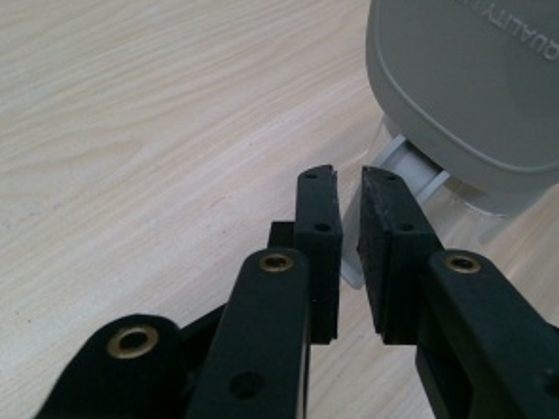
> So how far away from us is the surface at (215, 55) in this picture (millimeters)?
Estimated at 289 millimeters.
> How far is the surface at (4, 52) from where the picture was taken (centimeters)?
Around 26.9 centimeters.
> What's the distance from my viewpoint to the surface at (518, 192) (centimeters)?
Estimated at 11.2 centimeters.
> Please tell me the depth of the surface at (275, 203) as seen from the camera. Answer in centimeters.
Depth: 22.7 centimeters.
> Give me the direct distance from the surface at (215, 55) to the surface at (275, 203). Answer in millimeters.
Roughly 128 millimeters in a straight line.
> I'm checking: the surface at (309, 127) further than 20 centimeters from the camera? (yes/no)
Yes.
